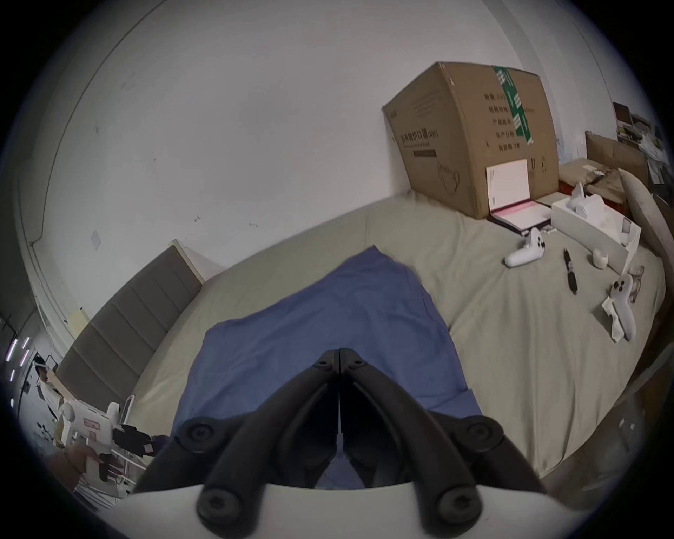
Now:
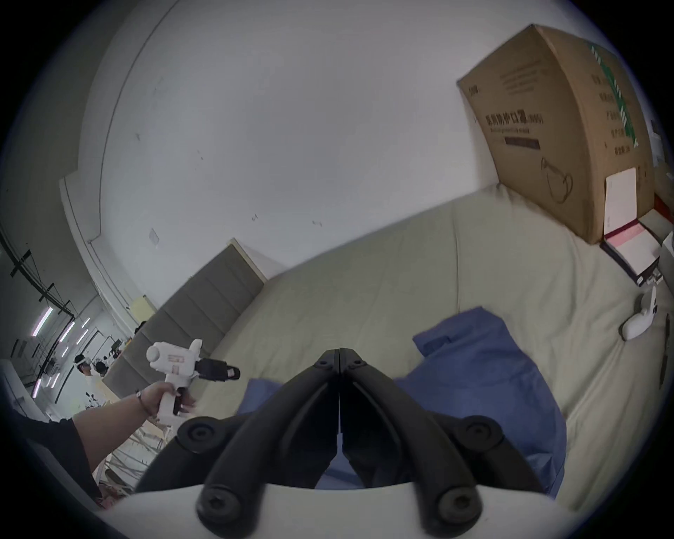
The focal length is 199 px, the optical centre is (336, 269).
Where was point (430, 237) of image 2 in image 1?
[347, 229]
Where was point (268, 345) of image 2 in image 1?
[212, 324]
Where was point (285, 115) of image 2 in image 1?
[235, 127]
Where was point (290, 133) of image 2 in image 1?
[237, 143]
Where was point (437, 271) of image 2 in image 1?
[350, 248]
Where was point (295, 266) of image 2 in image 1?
[232, 266]
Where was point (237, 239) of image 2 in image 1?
[178, 241]
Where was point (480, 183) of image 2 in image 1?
[394, 189]
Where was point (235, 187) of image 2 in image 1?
[182, 189]
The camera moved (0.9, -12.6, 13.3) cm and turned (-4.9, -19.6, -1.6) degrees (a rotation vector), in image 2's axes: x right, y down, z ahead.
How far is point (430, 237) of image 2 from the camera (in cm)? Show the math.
In image 1: (347, 229)
Lens distortion: too large to triangulate
Depth ≈ 62.4 cm
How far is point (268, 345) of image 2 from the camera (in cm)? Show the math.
In image 1: (212, 324)
Lens distortion: too large to triangulate
Depth ≈ 62.6 cm
